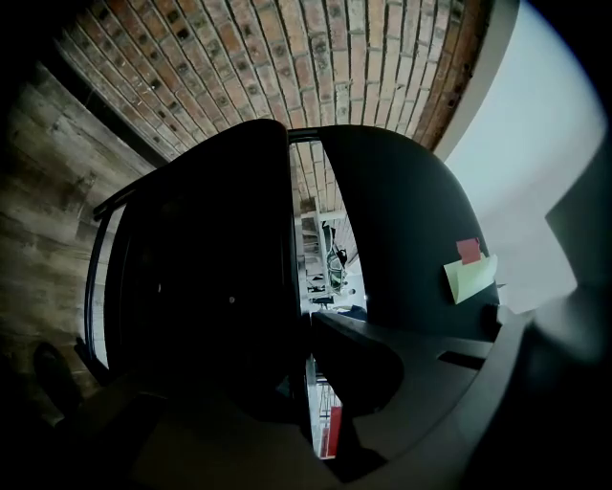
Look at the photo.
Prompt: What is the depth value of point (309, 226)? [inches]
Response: 40.7 inches.

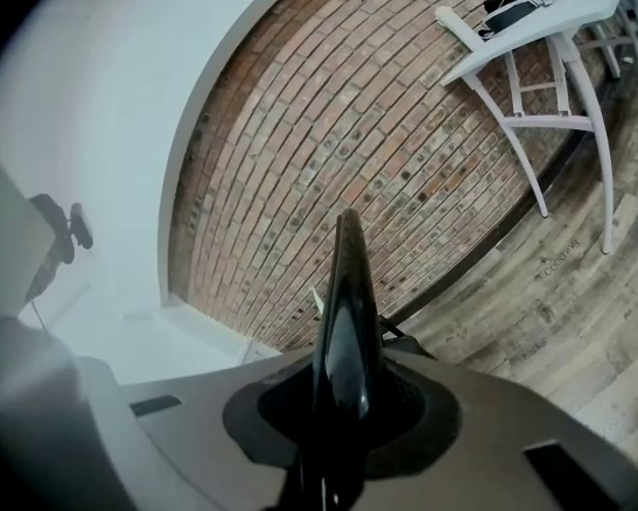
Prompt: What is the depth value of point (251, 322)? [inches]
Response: 45.7 inches.

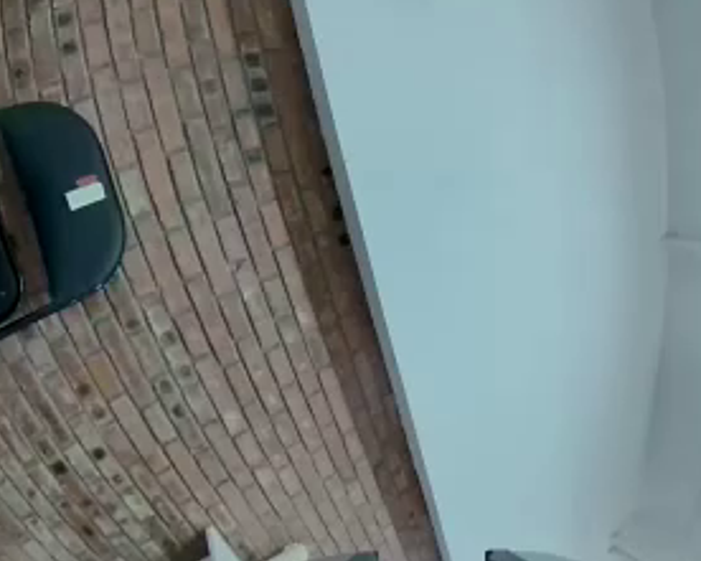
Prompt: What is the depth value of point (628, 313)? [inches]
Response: 58.8 inches.

